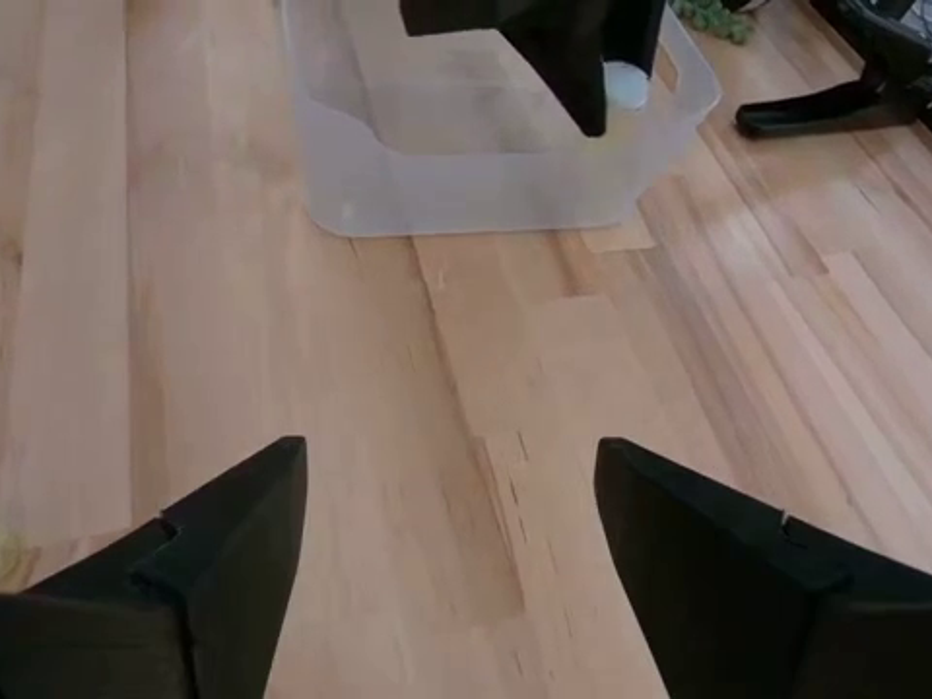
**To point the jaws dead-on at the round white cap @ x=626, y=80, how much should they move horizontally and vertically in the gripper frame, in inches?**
3.9 right and 2.9 up

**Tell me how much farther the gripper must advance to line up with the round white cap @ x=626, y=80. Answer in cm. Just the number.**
24.0

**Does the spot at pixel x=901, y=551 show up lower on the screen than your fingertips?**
yes

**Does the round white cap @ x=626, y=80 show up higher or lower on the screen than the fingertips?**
higher

